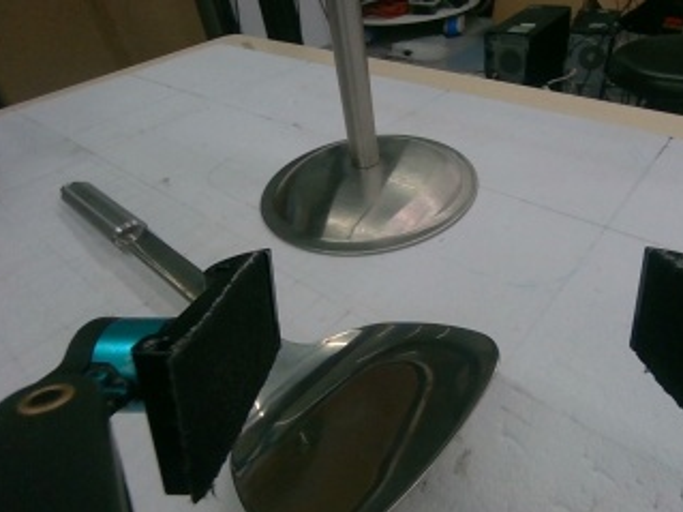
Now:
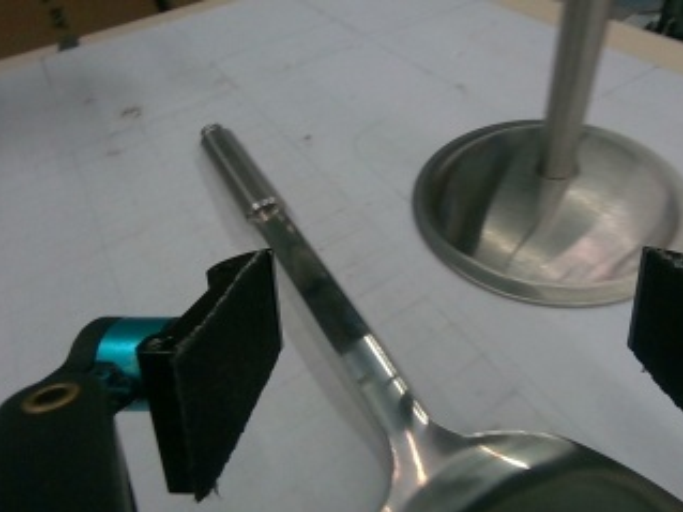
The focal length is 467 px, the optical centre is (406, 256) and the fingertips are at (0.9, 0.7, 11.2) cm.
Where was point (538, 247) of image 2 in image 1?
[367, 218]
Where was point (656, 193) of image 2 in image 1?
[450, 169]
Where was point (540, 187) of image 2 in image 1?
[361, 177]
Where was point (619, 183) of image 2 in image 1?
[422, 167]
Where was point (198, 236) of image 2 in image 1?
[67, 268]
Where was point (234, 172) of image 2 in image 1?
[98, 212]
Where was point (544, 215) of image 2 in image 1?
[369, 196]
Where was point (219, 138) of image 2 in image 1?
[79, 189]
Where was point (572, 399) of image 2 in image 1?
[391, 305]
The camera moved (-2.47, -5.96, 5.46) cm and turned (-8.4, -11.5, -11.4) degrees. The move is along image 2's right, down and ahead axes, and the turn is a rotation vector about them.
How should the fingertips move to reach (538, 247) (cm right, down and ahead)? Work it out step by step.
Match in image 1: (367, 218)
Lens distortion: small
Corrected for the turn = (367, 218) rotated by (8.4, 11.5, 11.4) degrees = (476, 150)
Shift in y = 150 - 247 = -97 px
Pixels from centre = 150 - 256 = -106 px
Depth = (focal length × move down - pixels from centre × move ahead) / shift = (467 × (-5.96) - (-106) × 5.46) / (-97) = (-2783.32 - (-578.76)) / (-97) = -2204.56 / (-97) = 22.7 cm
Right of the camera = (x - centre x) × depth / focal length = (538 - 406) × 22.7 / 467 = 6.4 cm
Down from the camera = (y - centre y) × depth / focal length = (247 - 256) × 22.7 / 467 = -0.4 cm
Offset = (right, down, depth) - fingertips = (6.4, -0.4, 22.7) - (0.9, 0.7, 11.2) = (5.5, -1.1, 11.5) cm
Would closing now pinch that exact spot? no
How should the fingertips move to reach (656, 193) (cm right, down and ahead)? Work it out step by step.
Match in image 1: (450, 169)
Lens distortion: small
Corrected for the turn = (450, 169) rotated by (8.4, 11.5, 11.4) degrees = (576, 111)
Shift in y = 111 - 193 = -82 px
Pixels from centre = 111 - 256 = -145 px
Depth = (focal length × move down - pixels from centre × move ahead) / shift = (467 × (-5.96) - (-145) × 5.46) / (-82) = (-2783.32 - (-791.7)) / (-82) = -1991.62 / (-82) = 24.3 cm
Right of the camera = (x - centre x) × depth / focal length = (656 - 406) × 24.3 / 467 = 13.0 cm
Down from the camera = (y - centre y) × depth / focal length = (193 - 256) × 24.3 / 467 = -3.3 cm
Offset = (right, down, depth) - fingertips = (13.0, -3.3, 24.3) - (0.9, 0.7, 11.2) = (12.1, -4.0, 13.1) cm
Would closing now pinch that exact spot? no
